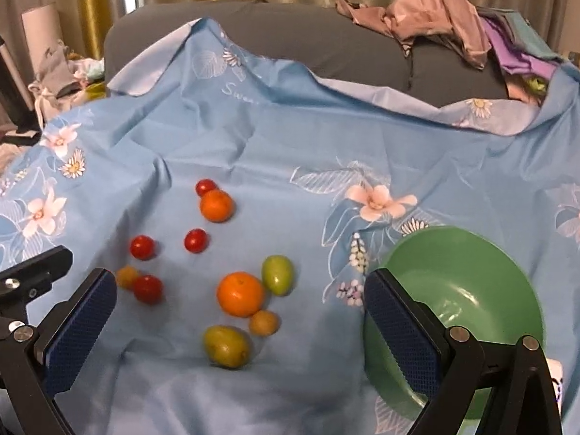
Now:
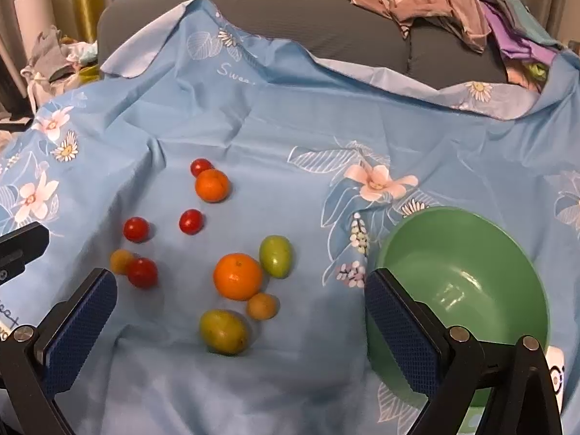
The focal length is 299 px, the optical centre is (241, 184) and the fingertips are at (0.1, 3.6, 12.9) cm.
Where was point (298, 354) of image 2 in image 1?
[298, 367]
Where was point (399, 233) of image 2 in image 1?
[397, 251]
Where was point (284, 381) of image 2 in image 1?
[285, 391]
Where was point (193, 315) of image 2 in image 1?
[197, 330]
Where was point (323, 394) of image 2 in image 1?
[323, 405]
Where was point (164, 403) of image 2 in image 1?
[168, 412]
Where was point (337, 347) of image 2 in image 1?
[336, 360]
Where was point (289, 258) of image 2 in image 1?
[290, 277]
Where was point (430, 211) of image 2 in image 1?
[429, 230]
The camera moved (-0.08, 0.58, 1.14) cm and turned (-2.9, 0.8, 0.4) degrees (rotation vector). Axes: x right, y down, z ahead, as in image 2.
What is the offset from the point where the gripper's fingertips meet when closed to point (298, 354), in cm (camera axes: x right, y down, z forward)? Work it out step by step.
In image 1: (298, 367)
Lens distortion: too large to triangulate
Depth ≈ 22.1 cm
Right of the camera ≈ 4.9 cm
Down from the camera ≈ 14.5 cm
Offset = (right, down, depth) - fingertips = (4.9, 14.5, 22.1) - (0.1, 3.6, 12.9) = (4.8, 10.9, 9.2) cm
Between the fingers? no
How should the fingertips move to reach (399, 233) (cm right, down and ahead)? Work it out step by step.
In image 1: (397, 251)
Lens distortion: too large to triangulate
Depth ≈ 23.7 cm
Right of the camera ≈ 14.0 cm
Down from the camera ≈ 4.3 cm
Offset = (right, down, depth) - fingertips = (14.0, 4.3, 23.7) - (0.1, 3.6, 12.9) = (13.9, 0.7, 10.8) cm
Between the fingers? no
